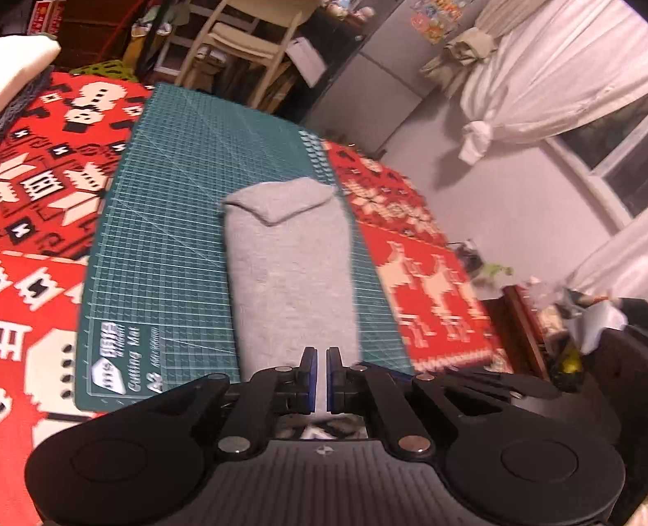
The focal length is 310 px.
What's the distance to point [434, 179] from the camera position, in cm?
150.2 centimetres from the camera.
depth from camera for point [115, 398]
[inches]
Its depth is about 5.4 inches.
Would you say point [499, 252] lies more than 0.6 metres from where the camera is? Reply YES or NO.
YES
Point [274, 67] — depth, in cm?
The camera is 99.5 centimetres from point [274, 67].
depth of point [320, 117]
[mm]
Estimated at 1527 millimetres.
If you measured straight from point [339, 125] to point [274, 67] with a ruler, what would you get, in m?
Estimated: 0.656 metres.
